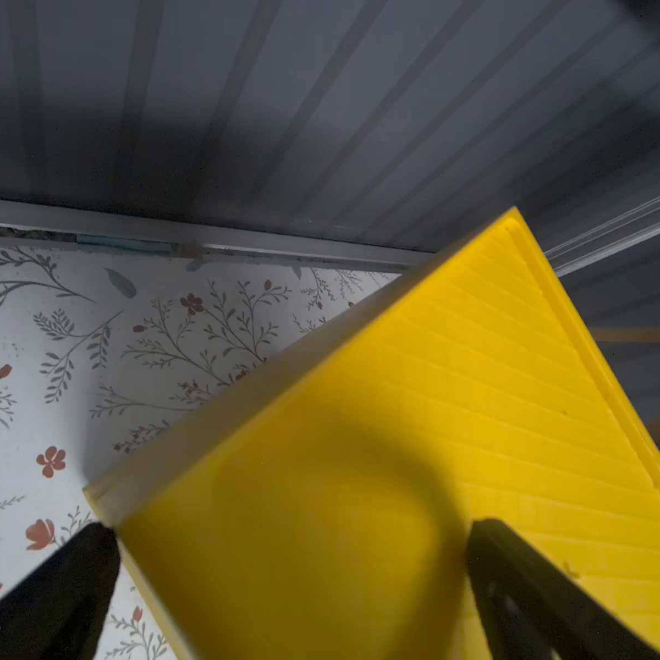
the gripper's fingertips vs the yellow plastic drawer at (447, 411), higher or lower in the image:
Lower.
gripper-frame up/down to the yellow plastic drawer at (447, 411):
Up by 0.7 inches.
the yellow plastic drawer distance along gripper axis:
1.1 inches.
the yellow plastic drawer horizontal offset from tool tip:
Right by 1.9 inches.
